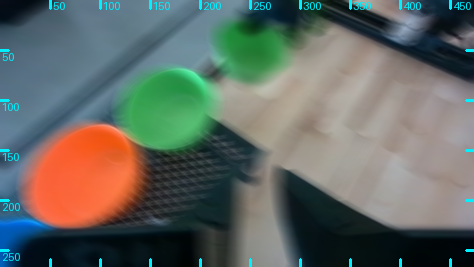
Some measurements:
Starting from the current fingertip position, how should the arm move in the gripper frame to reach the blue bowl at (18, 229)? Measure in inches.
left: 9 inches, then down: 4 inches, then forward: 4 inches

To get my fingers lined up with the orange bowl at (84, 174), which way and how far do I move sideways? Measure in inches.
left: 8 inches

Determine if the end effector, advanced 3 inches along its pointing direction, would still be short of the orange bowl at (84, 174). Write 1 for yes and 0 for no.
1

